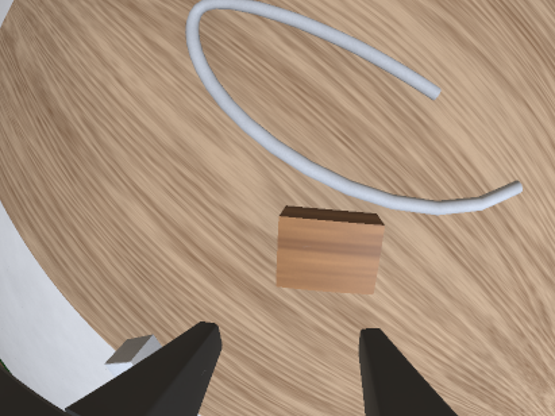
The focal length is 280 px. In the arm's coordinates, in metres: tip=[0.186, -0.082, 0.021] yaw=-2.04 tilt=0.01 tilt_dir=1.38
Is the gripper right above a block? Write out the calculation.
Block: pixel (328, 250)
Where the gripper would land: (300, 277)
Offset right in the picture ≈ 0.011 m
Offset up in the picture ≈ 0.012 m
Picture right, in the arm's axes = (cos(yaw), sin(yaw)) = (cos(-2.04), sin(-2.04)) = (-0.452, -0.892)
Picture up, in the arm's axes = (-sin(yaw), cos(yaw)) = (0.892, -0.452)
Move = offset right * picture right + offset up * picture up = 0.011 * (-0.452, -0.892) + 0.012 * (0.892, -0.452) = (0.006, -0.015) m
Goal = tip + move = (0.186, -0.082) + (0.006, -0.015) = (0.192, -0.097) m
Length of the move = sqrt(0.006^2 + (-0.015)^2) = 0.016 m
Lined up (within 0.02 m)? 0.016 < 0.02, so yes
